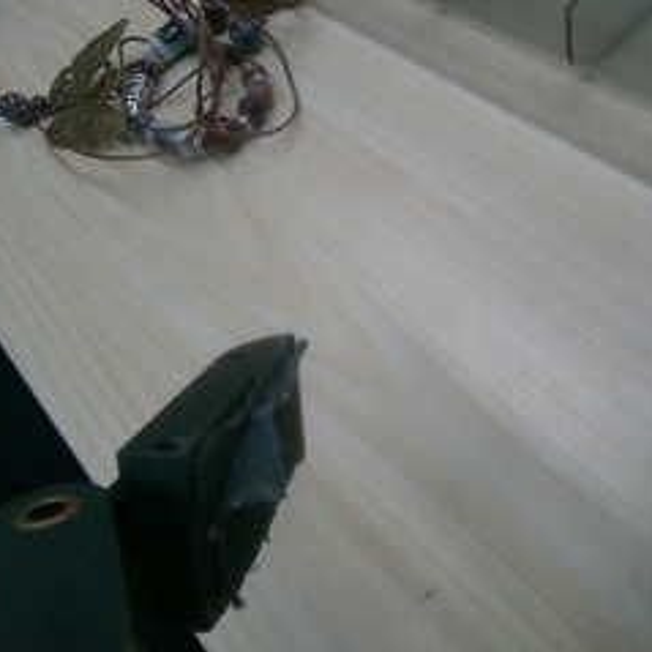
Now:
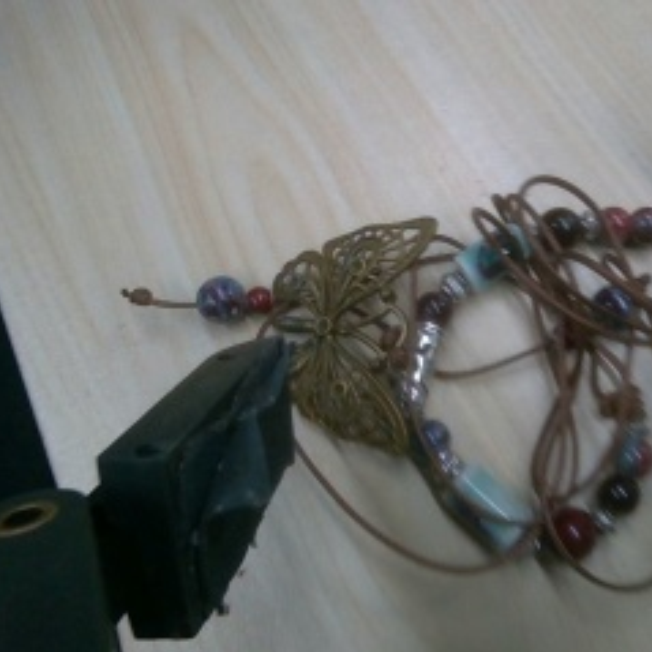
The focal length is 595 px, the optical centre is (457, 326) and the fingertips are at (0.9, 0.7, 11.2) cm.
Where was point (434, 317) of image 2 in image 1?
[140, 72]
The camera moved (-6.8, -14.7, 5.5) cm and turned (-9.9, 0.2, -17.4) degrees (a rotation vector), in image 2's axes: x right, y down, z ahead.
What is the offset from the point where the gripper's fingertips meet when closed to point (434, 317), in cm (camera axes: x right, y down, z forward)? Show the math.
Match in image 1: (140, 72)
Lens distortion: small
With the camera's turn undone = (140, 72) rotated by (9.9, -0.2, 17.4) degrees = (219, -157)
Parallax in y = -157 - 317 = -474 px
Pixels from centre = -157 - 326 = -483 px
Depth = (focal length * move down - pixels from centre * move ahead) / parallax = (595 * (-14.7) - (-483) * 5.5) / (-474) = (-8746.5 - (-2656.5)) / (-474) = -6090 / (-474) = 12.8 cm
Right of the camera = (x - centre x) * depth / focal length = (434 - 457) * 12.8 / 595 = -0.5 cm
Down from the camera = (y - centre y) * depth / focal length = (317 - 326) * 12.8 / 595 = -0.2 cm
From the fingertips = (right, down, depth) - fingertips = (-0.5, -0.2, 12.8) - (0.9, 0.7, 11.2) = (-1.4, -0.9, 1.6) cm
Is that point where the fingertips would close? no
